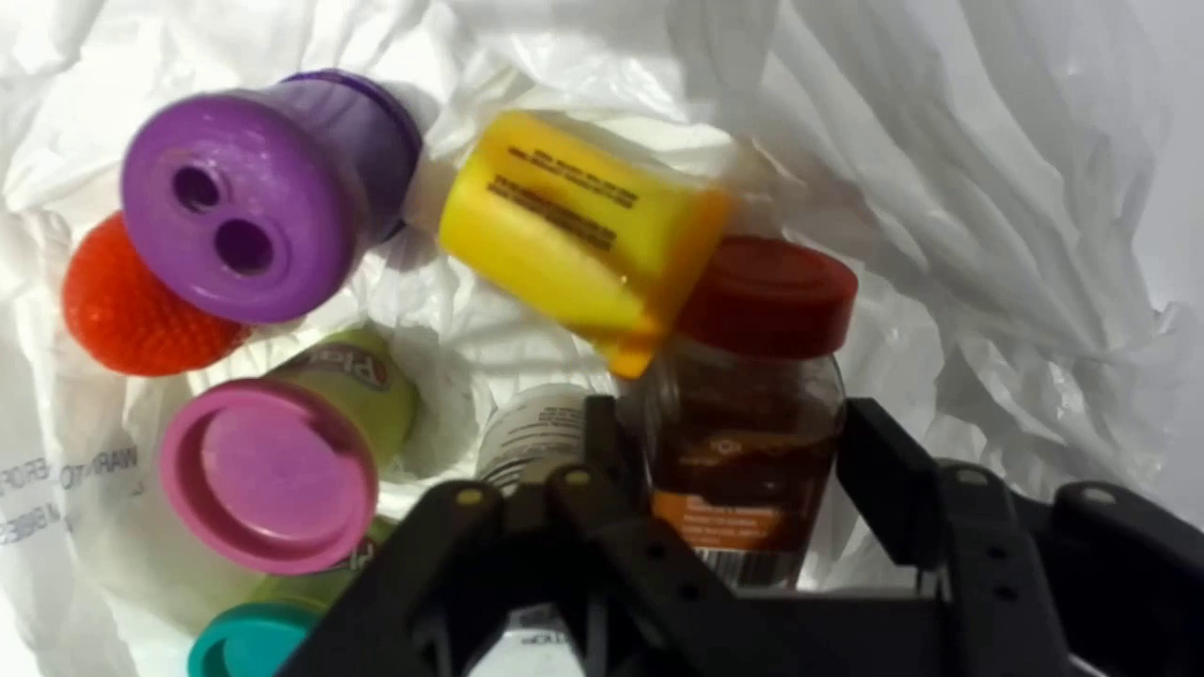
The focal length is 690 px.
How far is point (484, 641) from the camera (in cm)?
11.5
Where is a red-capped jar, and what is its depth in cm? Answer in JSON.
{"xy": [746, 388], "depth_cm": 15.1}
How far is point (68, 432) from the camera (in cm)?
17.5
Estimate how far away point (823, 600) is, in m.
0.095
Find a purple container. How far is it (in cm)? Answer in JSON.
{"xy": [269, 170], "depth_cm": 12.5}
